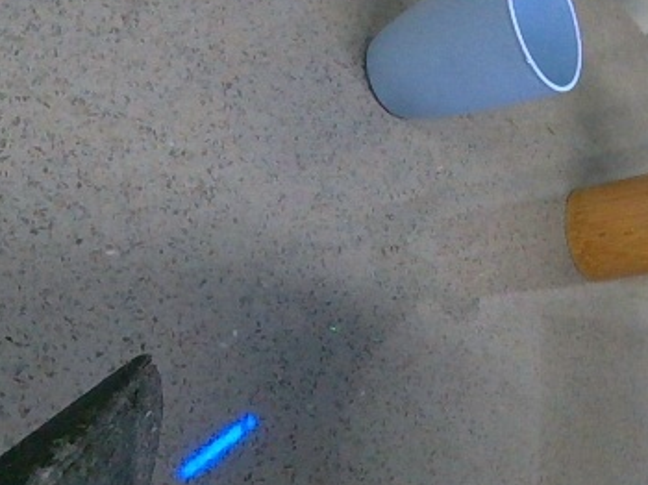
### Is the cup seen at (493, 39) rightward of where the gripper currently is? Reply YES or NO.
YES.

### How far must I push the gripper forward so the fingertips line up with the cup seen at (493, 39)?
~28.2 cm.

